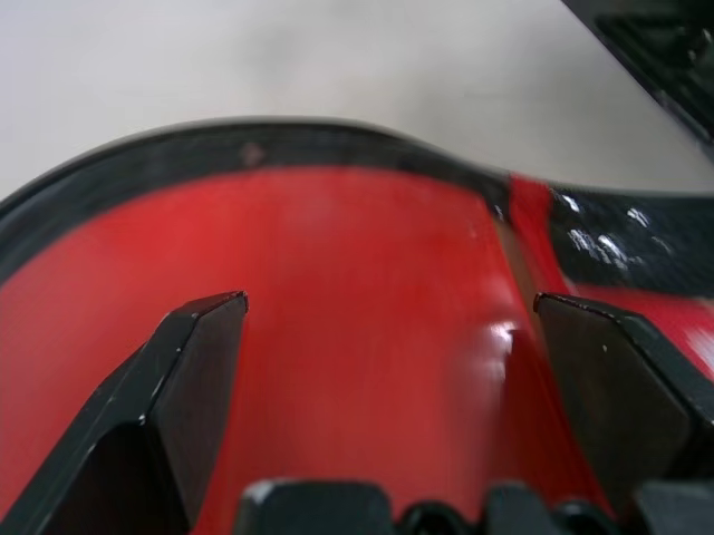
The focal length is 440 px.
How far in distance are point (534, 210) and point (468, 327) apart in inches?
1.64

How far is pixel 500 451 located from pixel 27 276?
0.126 m

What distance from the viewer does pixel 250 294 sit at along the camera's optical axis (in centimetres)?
11.0

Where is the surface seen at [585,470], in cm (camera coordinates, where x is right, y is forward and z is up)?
(4.5, 8.6, -3.9)

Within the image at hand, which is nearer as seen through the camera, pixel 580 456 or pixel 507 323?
pixel 580 456

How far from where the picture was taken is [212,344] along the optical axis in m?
0.078

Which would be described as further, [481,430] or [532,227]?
[532,227]

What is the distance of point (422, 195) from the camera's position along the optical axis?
0.438 feet

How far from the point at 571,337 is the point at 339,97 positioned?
0.510 ft

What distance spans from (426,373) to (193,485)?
0.176ft

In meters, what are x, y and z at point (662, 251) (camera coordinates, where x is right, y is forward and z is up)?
(0.078, 0.111, 0.005)

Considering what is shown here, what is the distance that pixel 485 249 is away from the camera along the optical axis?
12.2cm

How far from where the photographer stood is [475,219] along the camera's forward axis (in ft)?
0.417

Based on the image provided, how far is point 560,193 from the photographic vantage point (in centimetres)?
12.6

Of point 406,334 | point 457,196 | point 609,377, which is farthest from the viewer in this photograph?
point 457,196

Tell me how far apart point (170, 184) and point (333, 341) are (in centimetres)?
7.6

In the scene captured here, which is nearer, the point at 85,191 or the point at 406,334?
the point at 406,334

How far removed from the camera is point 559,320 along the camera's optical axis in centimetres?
9.3

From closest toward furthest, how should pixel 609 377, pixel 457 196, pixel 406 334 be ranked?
pixel 609 377 → pixel 406 334 → pixel 457 196

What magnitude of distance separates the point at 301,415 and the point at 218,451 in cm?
1.8

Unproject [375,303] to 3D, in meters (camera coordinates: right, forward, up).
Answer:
(0.005, 0.112, -0.008)

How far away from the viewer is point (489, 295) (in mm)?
114

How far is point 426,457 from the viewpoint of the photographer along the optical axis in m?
0.089
